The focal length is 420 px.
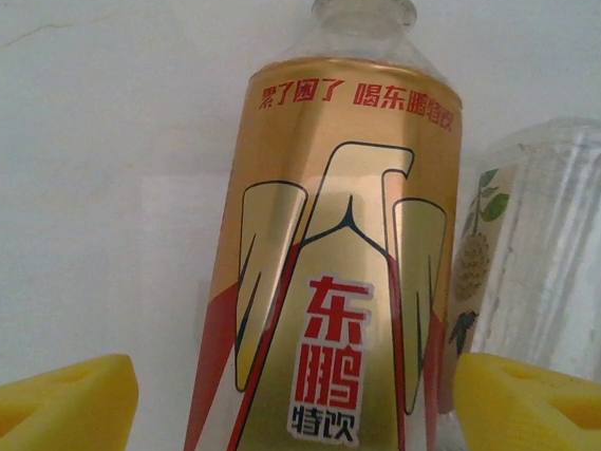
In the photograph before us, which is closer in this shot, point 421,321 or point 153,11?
point 421,321

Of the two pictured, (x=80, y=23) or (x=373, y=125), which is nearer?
(x=373, y=125)

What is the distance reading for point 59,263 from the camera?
15.9 centimetres

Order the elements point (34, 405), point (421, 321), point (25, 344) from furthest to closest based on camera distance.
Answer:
point (25, 344) → point (421, 321) → point (34, 405)

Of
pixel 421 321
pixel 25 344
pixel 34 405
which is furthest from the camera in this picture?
pixel 25 344

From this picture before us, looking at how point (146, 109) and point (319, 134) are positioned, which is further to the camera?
point (146, 109)

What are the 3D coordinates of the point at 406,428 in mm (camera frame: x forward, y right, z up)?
(95, 24, -46)

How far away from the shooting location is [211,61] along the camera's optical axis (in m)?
0.161

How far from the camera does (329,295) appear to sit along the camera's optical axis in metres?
0.094

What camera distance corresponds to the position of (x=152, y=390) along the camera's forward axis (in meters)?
0.158

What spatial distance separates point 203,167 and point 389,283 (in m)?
0.094

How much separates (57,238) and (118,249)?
0.025m

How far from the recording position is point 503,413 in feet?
0.244

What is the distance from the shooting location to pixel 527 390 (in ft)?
0.239

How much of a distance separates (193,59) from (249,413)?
0.131 metres

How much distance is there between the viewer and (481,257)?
126mm

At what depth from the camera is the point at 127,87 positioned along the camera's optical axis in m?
0.161

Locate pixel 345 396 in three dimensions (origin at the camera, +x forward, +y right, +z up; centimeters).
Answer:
(9.2, 1.0, -3.8)

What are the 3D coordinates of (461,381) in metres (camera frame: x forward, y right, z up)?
(0.092, 0.035, -0.034)

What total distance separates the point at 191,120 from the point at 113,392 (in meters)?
0.107

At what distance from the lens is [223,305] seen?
0.332 feet

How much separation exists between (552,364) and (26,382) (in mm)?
121

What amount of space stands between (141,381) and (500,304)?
0.130 m
